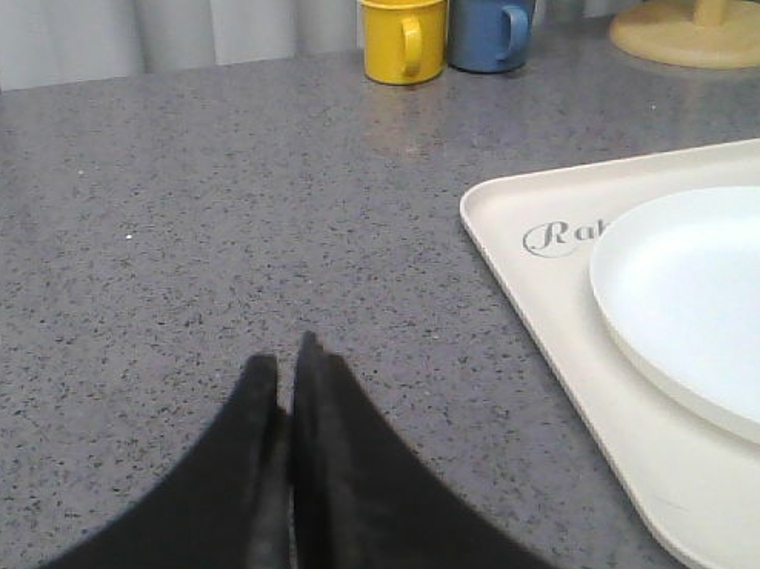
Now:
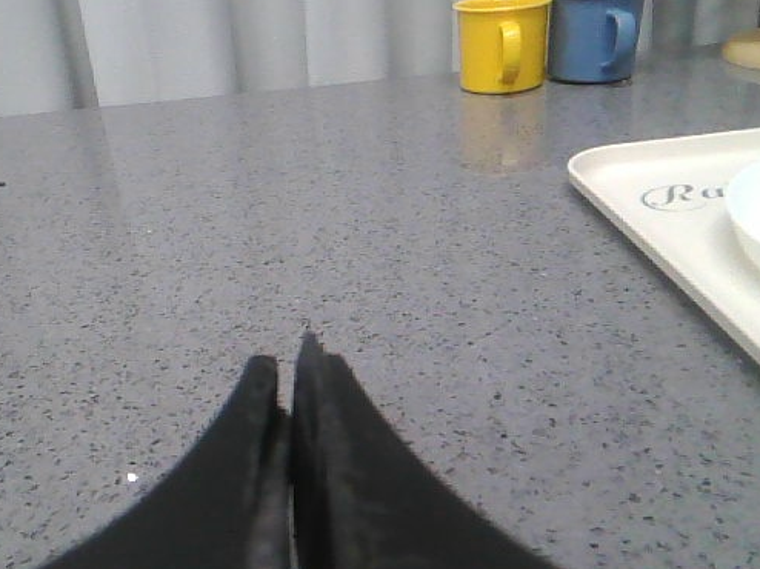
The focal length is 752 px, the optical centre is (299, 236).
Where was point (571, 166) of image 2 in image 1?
[461, 206]
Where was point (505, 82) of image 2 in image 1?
[408, 75]
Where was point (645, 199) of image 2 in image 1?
[526, 241]
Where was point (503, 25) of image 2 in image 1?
[405, 22]
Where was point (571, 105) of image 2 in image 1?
[468, 103]
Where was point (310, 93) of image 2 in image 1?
[218, 74]
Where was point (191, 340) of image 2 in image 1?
[121, 428]
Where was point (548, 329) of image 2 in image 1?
[436, 409]
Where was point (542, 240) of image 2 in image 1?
[435, 294]
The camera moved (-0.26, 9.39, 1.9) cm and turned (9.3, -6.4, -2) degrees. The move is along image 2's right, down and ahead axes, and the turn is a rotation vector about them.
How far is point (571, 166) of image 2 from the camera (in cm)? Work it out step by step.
Match in image 1: (461, 206)
Lens distortion: small
Without the rotation = (461, 206) rotated by (-9.3, 6.4, 2) degrees = (552, 337)
Shift in y = 337 - 166 = 171 px
Pixels from centre = 337 - 236 = 101 px
Depth = (focal length * move down - pixels from centre * move ahead) / shift = (752 * 9.39 - 101 * 1.9) / 171 = (7061.28 - 191.9) / 171 = 6869.38 / 171 = 40.2 cm
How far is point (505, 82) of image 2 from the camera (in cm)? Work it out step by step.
Match in image 1: (408, 75)
Lens distortion: small
Without the rotation = (408, 75) rotated by (-9.3, 6.4, 2) degrees = (496, 203)
Shift in y = 203 - 82 = 121 px
Pixels from centre = 203 - 236 = -33 px
Depth = (focal length * move down - pixels from centre * move ahead) / shift = (752 * 9.39 - (-33) * 1.9) / 121 = (7061.28 - (-62.7)) / 121 = 7123.98 / 121 = 58.9 cm
